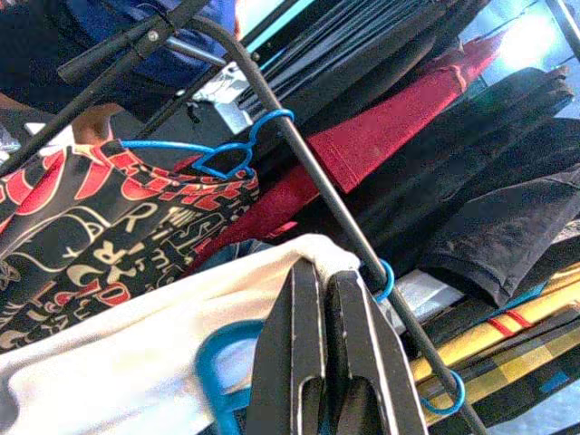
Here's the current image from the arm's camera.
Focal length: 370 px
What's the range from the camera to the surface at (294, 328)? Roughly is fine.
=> Around 3 inches
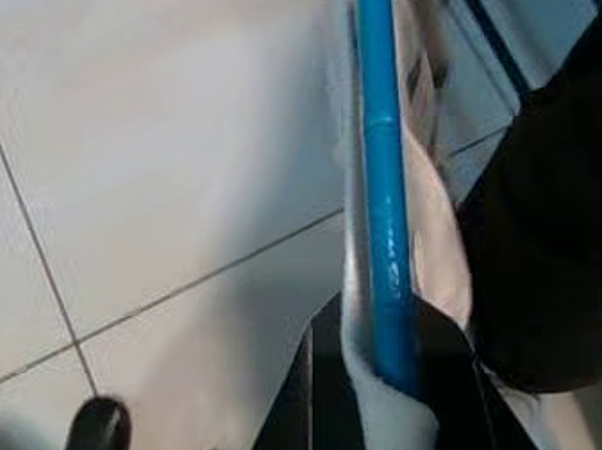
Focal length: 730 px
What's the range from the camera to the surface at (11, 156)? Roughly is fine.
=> Around 33 inches
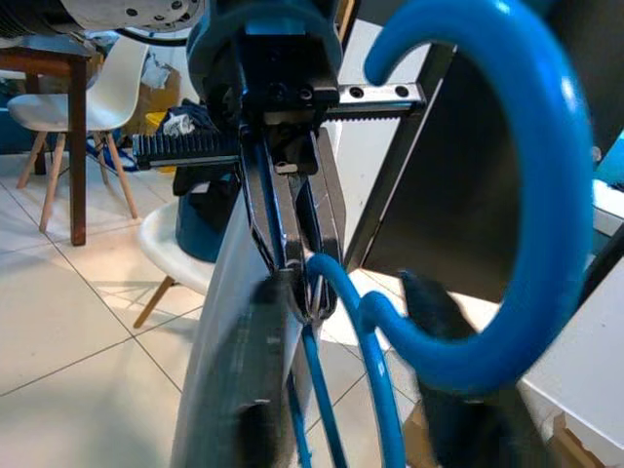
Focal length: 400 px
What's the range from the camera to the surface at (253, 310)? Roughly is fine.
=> Around 3 inches
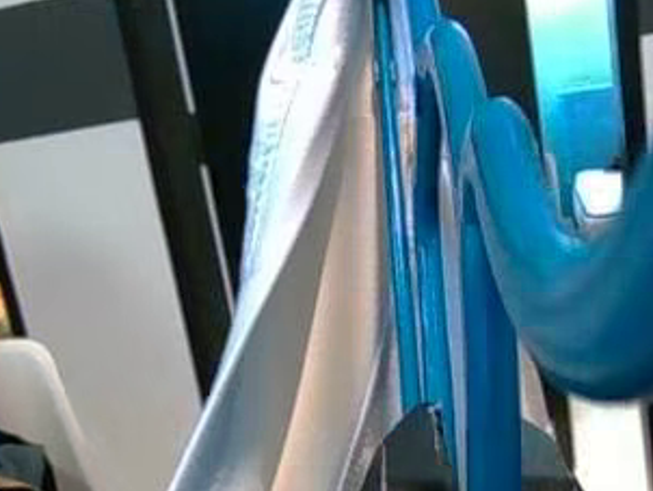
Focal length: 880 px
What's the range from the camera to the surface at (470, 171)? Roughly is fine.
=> Around 3 inches
